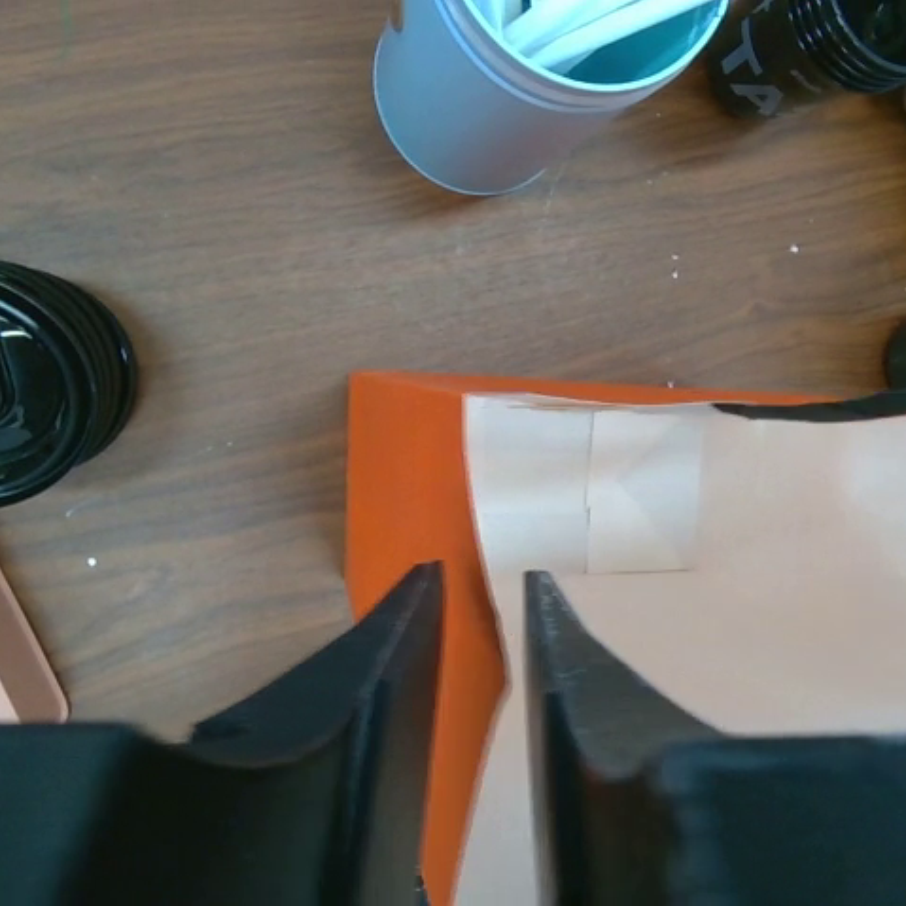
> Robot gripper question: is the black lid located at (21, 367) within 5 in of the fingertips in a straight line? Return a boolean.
False
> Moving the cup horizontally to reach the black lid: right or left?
Left.
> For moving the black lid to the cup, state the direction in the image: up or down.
Up.
